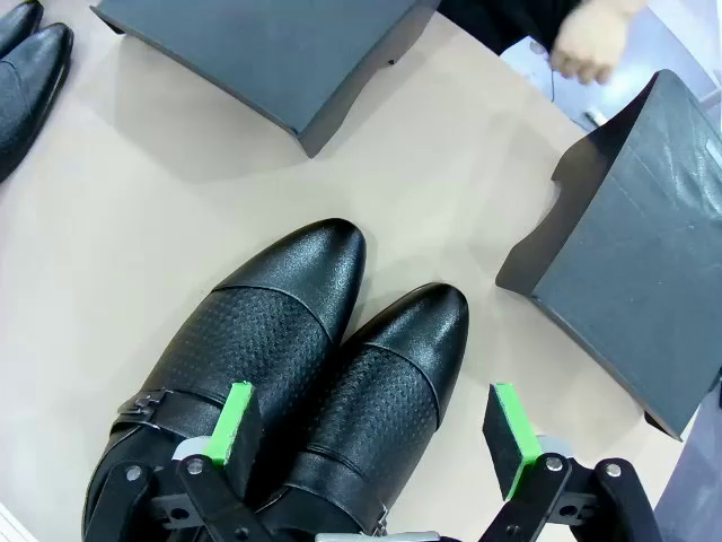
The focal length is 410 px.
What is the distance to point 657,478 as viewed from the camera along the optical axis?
0.989 ft

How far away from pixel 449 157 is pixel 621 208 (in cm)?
13.6

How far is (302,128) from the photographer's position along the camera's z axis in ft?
0.748

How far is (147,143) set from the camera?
267mm

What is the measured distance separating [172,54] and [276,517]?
277 millimetres

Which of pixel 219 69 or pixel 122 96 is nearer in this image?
pixel 219 69

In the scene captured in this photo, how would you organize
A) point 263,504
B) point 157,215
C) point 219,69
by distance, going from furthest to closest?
point 157,215 → point 219,69 → point 263,504

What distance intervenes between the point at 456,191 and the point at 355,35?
0.455ft

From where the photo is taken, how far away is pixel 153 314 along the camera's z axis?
25.2 centimetres

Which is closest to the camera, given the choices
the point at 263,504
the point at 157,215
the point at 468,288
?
the point at 263,504

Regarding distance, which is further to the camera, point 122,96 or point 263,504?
point 122,96

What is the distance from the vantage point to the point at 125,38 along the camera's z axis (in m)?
0.277

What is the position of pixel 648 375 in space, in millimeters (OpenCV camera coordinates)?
(206, 69, 239)

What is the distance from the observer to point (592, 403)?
297 mm

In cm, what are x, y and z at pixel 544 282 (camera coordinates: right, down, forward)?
(11.3, 0.2, 23.6)

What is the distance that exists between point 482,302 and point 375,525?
0.576 ft

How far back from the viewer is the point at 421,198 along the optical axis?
11.65 inches

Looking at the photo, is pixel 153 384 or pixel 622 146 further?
pixel 622 146

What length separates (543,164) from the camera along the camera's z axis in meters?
0.323

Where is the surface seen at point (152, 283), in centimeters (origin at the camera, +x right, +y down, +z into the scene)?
(-14.3, 0.3, 25.4)

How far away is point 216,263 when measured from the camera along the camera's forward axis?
264 millimetres

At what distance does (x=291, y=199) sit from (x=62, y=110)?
0.222 meters

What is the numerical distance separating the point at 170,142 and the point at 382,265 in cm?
18.3
